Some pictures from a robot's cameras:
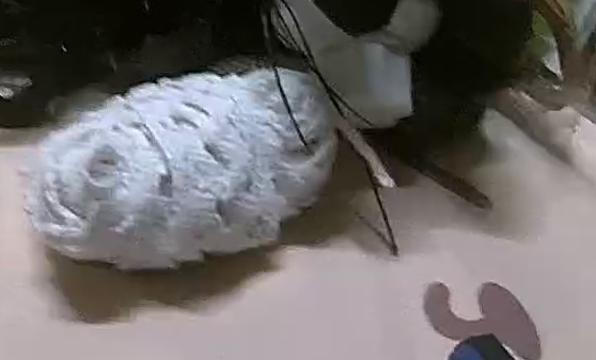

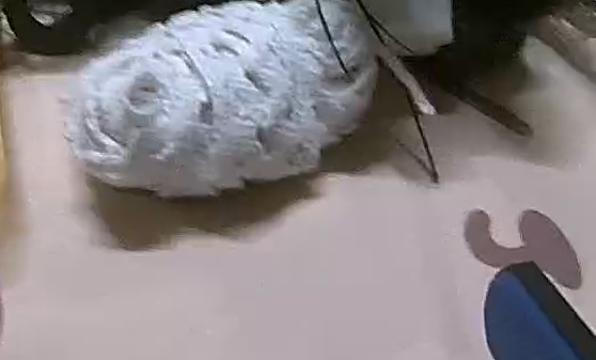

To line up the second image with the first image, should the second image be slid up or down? Down.
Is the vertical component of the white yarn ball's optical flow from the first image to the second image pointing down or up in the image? Up.
